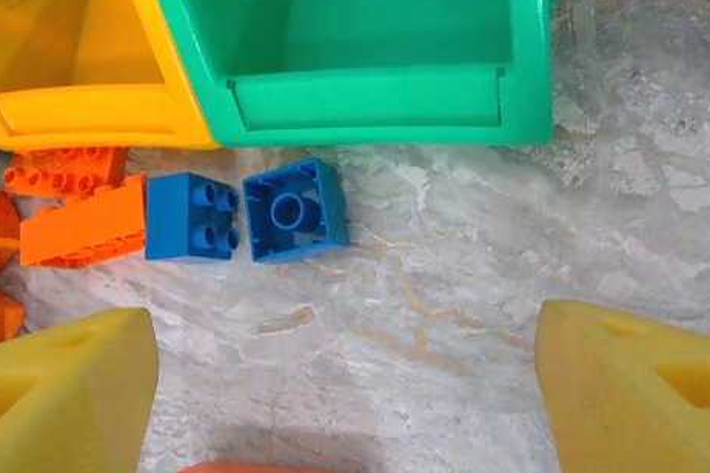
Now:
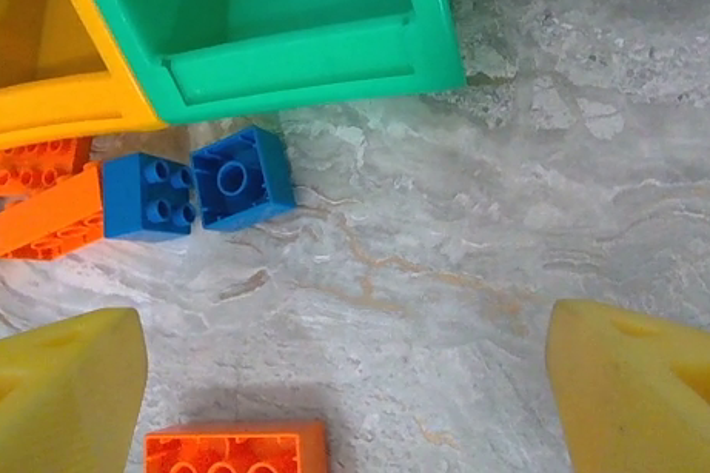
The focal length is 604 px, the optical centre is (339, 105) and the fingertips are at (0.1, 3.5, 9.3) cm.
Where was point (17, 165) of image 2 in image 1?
[48, 166]
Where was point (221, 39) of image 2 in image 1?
[279, 58]
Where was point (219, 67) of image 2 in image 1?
[288, 95]
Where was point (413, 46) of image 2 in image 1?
[505, 98]
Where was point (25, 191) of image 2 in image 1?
[55, 195]
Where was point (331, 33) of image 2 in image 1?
[417, 75]
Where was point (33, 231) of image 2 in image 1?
[67, 242]
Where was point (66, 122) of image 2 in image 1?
[111, 131]
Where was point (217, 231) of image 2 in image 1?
[265, 263]
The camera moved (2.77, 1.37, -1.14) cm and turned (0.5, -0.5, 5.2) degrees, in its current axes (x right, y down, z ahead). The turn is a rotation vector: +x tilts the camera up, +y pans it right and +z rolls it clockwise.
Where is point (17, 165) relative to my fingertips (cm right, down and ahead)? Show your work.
Same point in image 1: (48, 166)
Lens distortion: small
Without the rotation = (48, 166) rotated by (-0.5, 0.5, -5.2) degrees = (61, 197)
Shift in x = 61 − 17 = 44 px
Pixels from centre = 61 − 339 = -278 px
Depth = (focal length × move right − pixels from centre × move ahead) ÷ shift = (604 × 2.77 − (-278) × (-1.14)) ÷ 44 = (1673.08 − 316.92) ÷ 44 = 1356.16 ÷ 44 = 30.8 cm
Right of the camera = (x − centre x) × depth ÷ focal length = (17 − 339) × 30.8 ÷ 604 = -16.4 cm
Down from the camera = (y − centre y) × depth ÷ focal length = (165 − 105) × 30.8 ÷ 604 = 3.1 cm
Offset = (right, down, depth) − fingertips = (-16.4, 3.1, 30.8) − (0.1, 3.5, 9.3) = (-16.5, -0.4, 21.5) cm
Would closing now pinch that exact spot? no
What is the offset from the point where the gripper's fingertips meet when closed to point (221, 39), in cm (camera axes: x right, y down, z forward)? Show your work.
Same point in image 1: (279, 58)
Lens distortion: small
Without the rotation = (279, 58) rotated by (-0.5, 0.5, -5.2) degrees = (281, 69)
Shift in x = 281 − 221 = 60 px
Pixels from centre = 281 − 339 = -58 px
Depth = (focal length × move right − pixels from centre × move ahead) ÷ shift = (604 × 2.77 − (-58) × (-1.14)) ÷ 60 = (1673.08 − 66.12) ÷ 60 = 1606.96 ÷ 60 = 26.8 cm
Right of the camera = (x − centre x) × depth ÷ focal length = (221 − 339) × 26.8 ÷ 604 = -5.2 cm
Down from the camera = (y − centre y) × depth ÷ focal length = (39 − 105) × 26.8 ÷ 604 = -2.9 cm
Offset = (right, down, depth) − fingertips = (-5.2, -2.9, 26.8) − (0.1, 3.5, 9.3) = (-5.3, -6.4, 17.5) cm
Would closing now pinch that exact spot? no
